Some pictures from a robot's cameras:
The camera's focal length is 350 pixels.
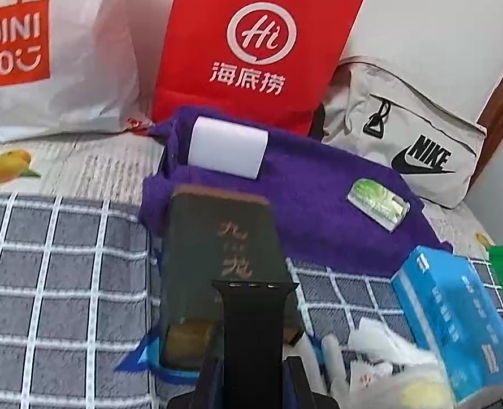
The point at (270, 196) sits 15 in from the camera.
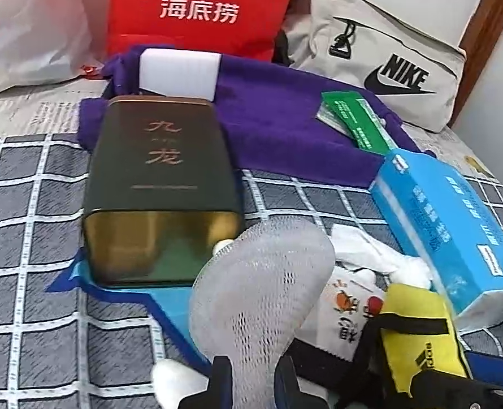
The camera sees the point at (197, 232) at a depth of 7 in.
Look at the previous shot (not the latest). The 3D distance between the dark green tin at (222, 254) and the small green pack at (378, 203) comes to 11 in.
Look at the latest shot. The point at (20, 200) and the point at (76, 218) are 2 in apart.
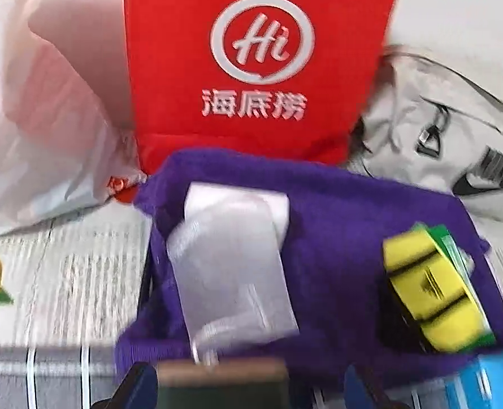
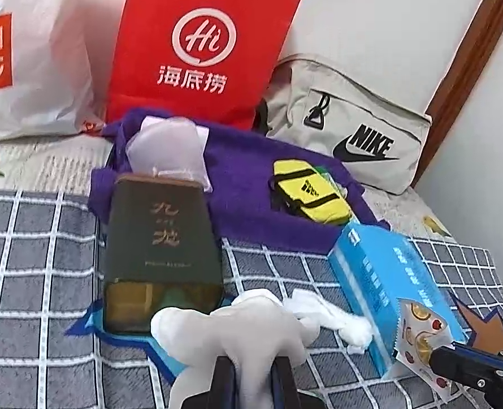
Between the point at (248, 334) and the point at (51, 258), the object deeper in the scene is the point at (51, 258).
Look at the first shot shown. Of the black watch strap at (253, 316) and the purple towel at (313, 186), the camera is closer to the black watch strap.
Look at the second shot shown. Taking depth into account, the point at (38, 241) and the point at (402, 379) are 9 in apart.
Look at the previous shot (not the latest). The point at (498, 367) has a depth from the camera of 8 in.
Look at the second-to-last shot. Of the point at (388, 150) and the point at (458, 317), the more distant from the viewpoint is the point at (388, 150).
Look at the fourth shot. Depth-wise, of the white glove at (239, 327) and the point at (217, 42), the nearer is the white glove at (239, 327).
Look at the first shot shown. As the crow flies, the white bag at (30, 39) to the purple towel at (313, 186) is 15 in.
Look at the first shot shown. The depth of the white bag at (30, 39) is 10 in.
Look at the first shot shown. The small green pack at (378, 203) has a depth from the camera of 16 in.
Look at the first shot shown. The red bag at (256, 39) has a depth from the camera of 16 in.
